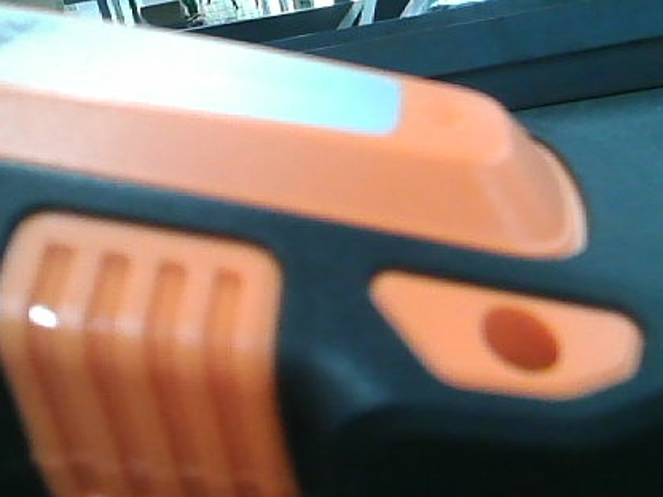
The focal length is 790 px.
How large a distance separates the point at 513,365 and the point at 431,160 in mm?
21

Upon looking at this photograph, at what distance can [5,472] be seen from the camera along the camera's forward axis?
0.070 metres

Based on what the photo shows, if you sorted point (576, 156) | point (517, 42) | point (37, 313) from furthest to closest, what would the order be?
point (517, 42)
point (576, 156)
point (37, 313)

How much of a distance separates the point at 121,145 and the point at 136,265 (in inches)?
0.50

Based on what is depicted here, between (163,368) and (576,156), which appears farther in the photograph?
(576,156)

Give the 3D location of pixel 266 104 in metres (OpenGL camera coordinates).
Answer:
(-0.007, 0.015, -0.080)

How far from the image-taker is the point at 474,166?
0.241 ft

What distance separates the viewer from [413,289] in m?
0.066

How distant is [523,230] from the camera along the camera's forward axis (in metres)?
0.071

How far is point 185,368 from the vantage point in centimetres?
6.3

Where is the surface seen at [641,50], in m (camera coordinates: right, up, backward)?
(0.246, 0.158, -0.613)

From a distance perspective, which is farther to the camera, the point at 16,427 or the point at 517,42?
the point at 517,42

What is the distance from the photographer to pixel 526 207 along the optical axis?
73 millimetres

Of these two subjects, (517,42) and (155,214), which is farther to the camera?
(517,42)

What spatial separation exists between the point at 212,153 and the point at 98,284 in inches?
0.63

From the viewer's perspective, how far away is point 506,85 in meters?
0.639

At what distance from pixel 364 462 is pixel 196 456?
1.5cm

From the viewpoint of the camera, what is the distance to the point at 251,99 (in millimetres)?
80

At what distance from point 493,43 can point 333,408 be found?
0.607m

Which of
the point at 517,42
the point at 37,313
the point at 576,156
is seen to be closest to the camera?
the point at 37,313

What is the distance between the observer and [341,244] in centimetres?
6.7

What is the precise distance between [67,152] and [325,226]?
0.078 feet

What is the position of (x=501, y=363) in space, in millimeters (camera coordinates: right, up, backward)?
(14, -9, -63)
